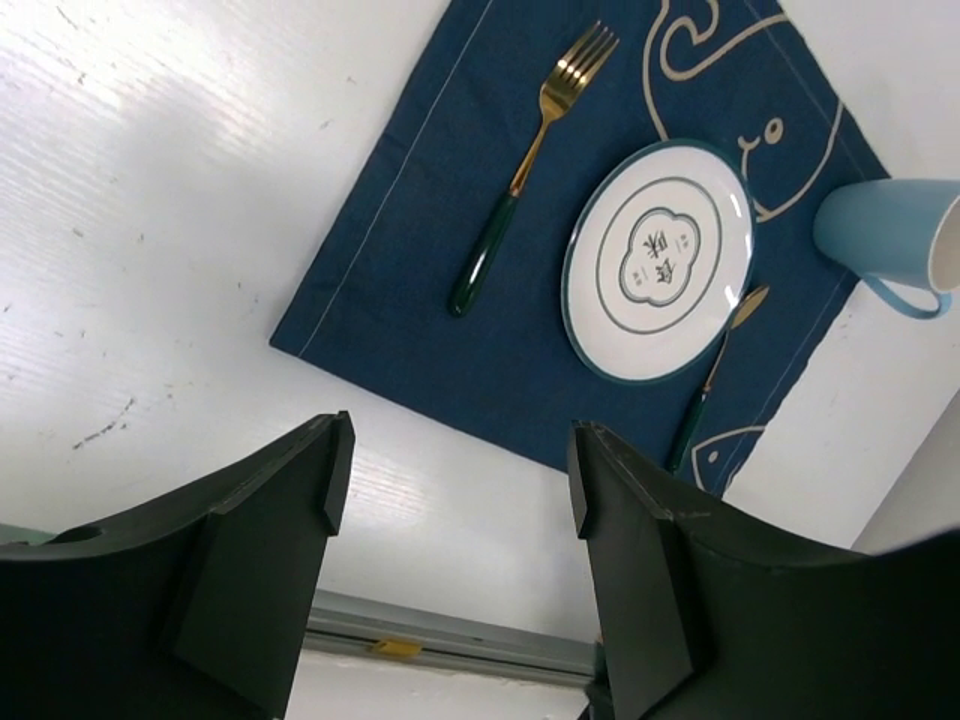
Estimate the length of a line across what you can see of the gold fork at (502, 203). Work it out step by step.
Physical size ≈ 19.1 cm
Edges: (448, 300), (601, 27)
Apparent size = sqrt((601 - 448)^2 + (300 - 27)^2) = 313 px
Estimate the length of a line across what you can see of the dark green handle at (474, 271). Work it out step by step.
Physical size ≈ 8.2 cm
Edges: (453, 315), (512, 197)
Apparent size = sqrt((512 - 453)^2 + (315 - 197)^2) = 132 px
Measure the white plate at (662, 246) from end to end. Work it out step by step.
Physical size ≈ 17.7 cm
Edges: (601, 374), (713, 151)
Apparent size = sqrt((713 - 601)^2 + (374 - 151)^2) = 250 px
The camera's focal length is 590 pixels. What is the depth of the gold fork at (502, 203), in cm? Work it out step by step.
Depth = focal length * physical size / apparent size = 590 * 19.1 / 313 = 36.0 cm
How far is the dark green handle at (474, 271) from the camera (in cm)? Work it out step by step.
Depth = focal length * physical size / apparent size = 590 * 8.2 / 132 = 36.7 cm
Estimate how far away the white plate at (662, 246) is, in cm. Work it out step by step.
Depth = focal length * physical size / apparent size = 590 * 17.7 / 250 = 41.8 cm
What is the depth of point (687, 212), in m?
0.433
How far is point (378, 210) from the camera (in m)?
0.335
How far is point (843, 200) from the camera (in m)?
0.484
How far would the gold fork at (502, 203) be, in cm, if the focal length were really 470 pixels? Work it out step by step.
Depth = focal length * physical size / apparent size = 470 * 19.1 / 313 = 28.7 cm
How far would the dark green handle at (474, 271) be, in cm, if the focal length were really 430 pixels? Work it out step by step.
Depth = focal length * physical size / apparent size = 430 * 8.2 / 132 = 26.7 cm
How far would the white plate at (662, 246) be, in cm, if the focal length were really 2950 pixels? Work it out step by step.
Depth = focal length * physical size / apparent size = 2950 * 17.7 / 250 = 208.9 cm
